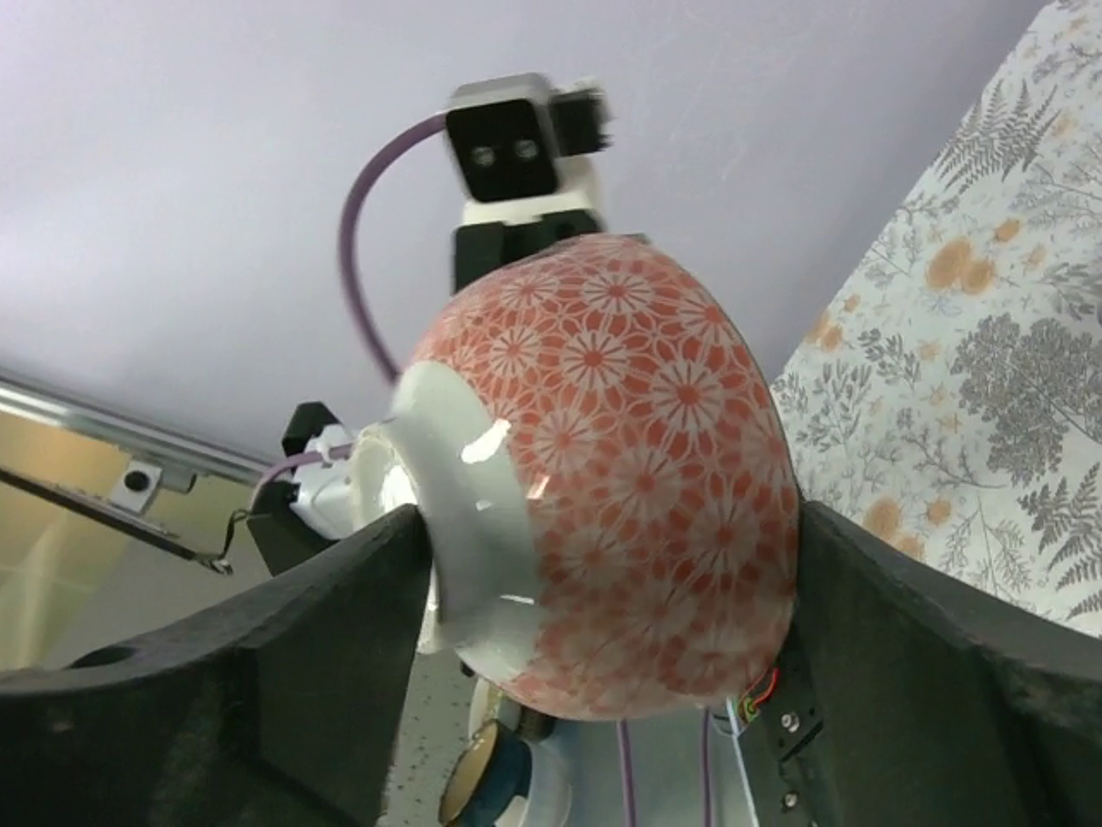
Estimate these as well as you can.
Input: is the red patterned bowl thinner than 4 inches across
Output: Yes
Input: Along the viewing direction, how far away is the red patterned bowl?
Output: 5.3 inches
